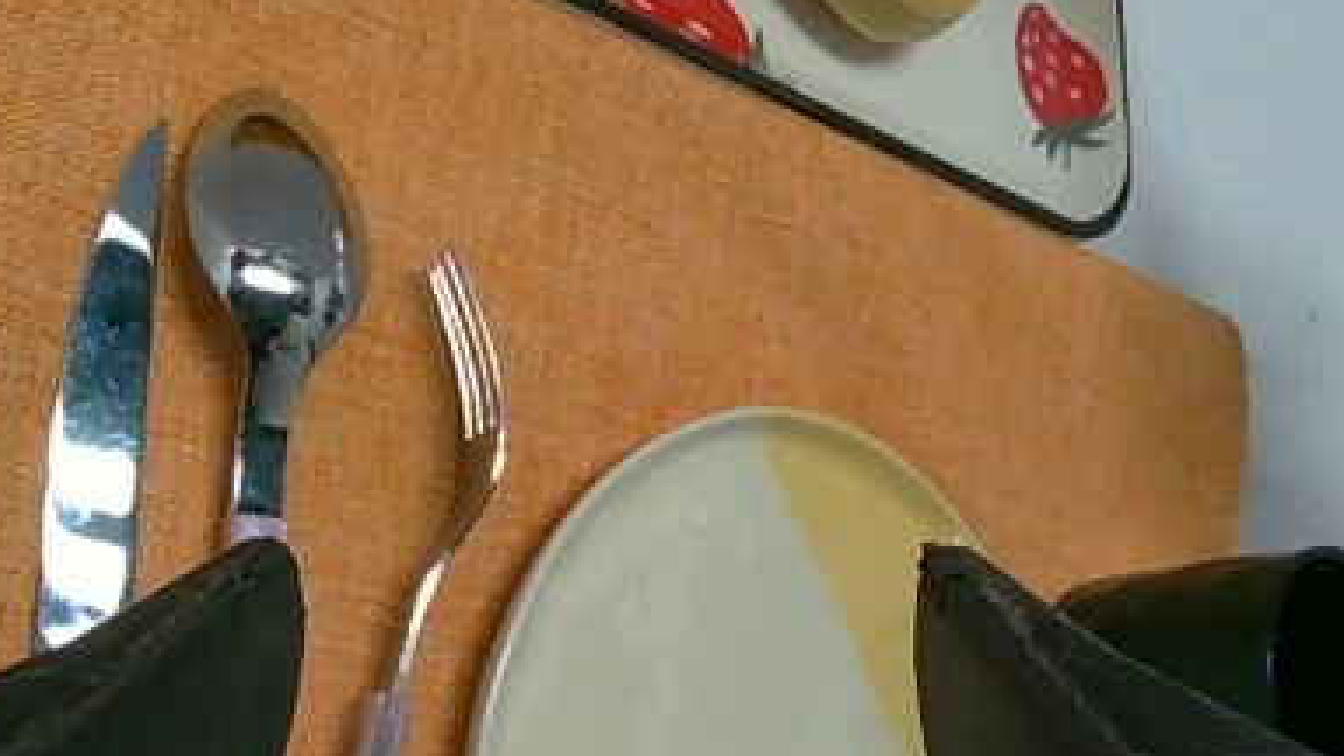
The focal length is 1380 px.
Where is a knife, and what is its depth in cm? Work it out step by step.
Location: (92, 502)
Edges: (62, 383), (150, 390)
Size in pixels = √((150 - 62)² + (390 - 383)²) = 88 px
Physical size ≈ 1.6 cm
Distance from the camera = focal length · physical size / size in pixels = 1380 · 1.6 / 88 = 25.1 cm
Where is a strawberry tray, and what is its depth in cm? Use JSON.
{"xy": [1009, 106], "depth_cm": 50.2}
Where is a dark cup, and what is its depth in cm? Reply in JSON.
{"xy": [1258, 614], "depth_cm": 38.9}
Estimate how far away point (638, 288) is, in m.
0.360
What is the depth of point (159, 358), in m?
0.275
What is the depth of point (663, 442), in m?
0.344
